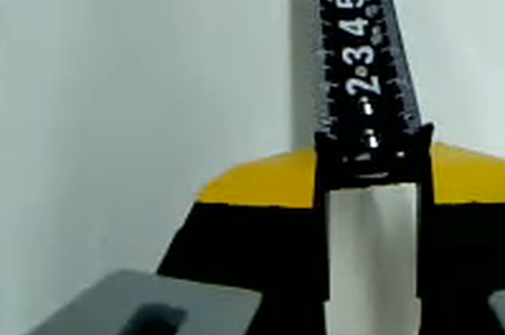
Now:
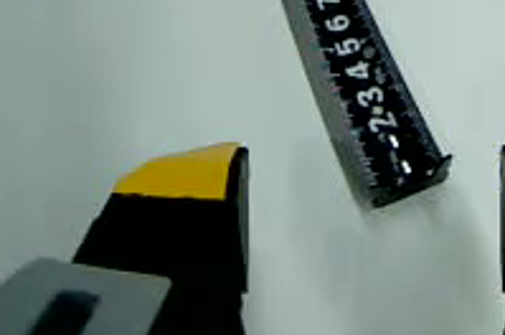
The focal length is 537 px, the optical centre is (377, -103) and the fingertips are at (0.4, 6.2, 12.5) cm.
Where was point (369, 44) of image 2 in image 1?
[379, 27]
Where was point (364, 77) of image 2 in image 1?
[363, 62]
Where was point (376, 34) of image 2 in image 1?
[391, 19]
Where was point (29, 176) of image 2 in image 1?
[34, 127]
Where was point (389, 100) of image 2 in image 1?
[384, 94]
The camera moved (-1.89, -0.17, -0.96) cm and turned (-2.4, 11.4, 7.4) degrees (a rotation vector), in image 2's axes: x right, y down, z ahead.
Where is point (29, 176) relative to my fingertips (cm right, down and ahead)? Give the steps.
Same point in image 1: (34, 127)
Lens distortion: too large to triangulate
Estimated depth: about 14.3 cm
Right of the camera: about -12.5 cm
Down from the camera: about 10.0 cm
Offset = (right, down, depth) - fingertips = (-12.5, 10.0, 14.3) - (0.4, 6.2, 12.5) = (-12.9, 3.8, 1.8) cm
Would closing now pinch that exact spot? no
